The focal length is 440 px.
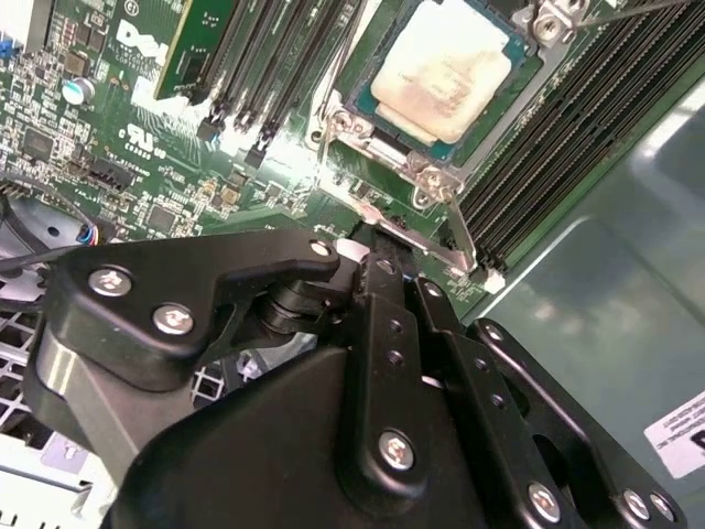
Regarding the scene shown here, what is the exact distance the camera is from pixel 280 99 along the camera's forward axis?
0.17m

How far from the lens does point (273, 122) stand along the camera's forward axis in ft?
0.59

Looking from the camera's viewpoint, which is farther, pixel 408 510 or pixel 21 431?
pixel 21 431

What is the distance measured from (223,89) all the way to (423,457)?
0.516 feet

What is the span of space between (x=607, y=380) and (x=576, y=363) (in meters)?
0.01

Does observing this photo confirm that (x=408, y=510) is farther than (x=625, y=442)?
No

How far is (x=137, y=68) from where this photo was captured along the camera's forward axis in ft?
0.56

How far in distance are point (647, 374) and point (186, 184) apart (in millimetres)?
195

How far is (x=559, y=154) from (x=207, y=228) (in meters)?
0.16

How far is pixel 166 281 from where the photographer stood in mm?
76

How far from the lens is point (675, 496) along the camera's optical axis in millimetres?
120

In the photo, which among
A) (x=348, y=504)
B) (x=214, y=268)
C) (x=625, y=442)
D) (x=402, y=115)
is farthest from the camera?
(x=402, y=115)

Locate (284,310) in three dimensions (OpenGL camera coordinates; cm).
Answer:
(-1.6, -1.2, -10.8)

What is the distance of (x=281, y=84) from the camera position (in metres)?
0.17

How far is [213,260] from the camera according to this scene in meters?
0.09

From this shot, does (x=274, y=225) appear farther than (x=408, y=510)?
Yes

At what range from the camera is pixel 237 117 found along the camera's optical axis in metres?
0.17

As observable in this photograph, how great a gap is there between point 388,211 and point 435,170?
0.03 meters

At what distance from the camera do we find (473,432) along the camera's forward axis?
78 millimetres

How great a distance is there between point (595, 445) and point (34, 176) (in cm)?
23.5

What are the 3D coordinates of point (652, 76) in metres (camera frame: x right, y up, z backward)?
(0.120, 0.074, -0.171)

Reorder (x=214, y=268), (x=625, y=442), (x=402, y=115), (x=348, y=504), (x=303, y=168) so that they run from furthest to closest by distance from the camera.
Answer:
(x=303, y=168) → (x=402, y=115) → (x=625, y=442) → (x=214, y=268) → (x=348, y=504)

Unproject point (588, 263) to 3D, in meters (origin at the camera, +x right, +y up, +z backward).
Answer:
(0.102, -0.001, -0.185)
